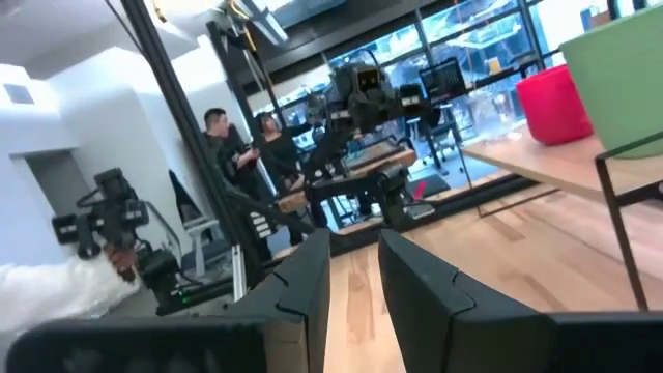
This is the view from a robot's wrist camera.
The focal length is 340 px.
Seen from the camera, the point at (628, 148) lies at a depth of two hundred fifty-six millimetres.
A straight line from the point at (293, 201) to the point at (478, 349) would be one thousand seven hundred twenty-six millimetres long.
The distance from the camera to the point at (180, 102) is seven hundred sixty-one millimetres.
Of the two, the point at (92, 54) and the point at (478, 349), the one nearest the camera is the point at (478, 349).
From the look of it, the point at (53, 154) is three thousand five hundred forty millimetres from the camera.
The point at (407, 225) appears at a camera distance of seven hundred fifty-six millimetres.
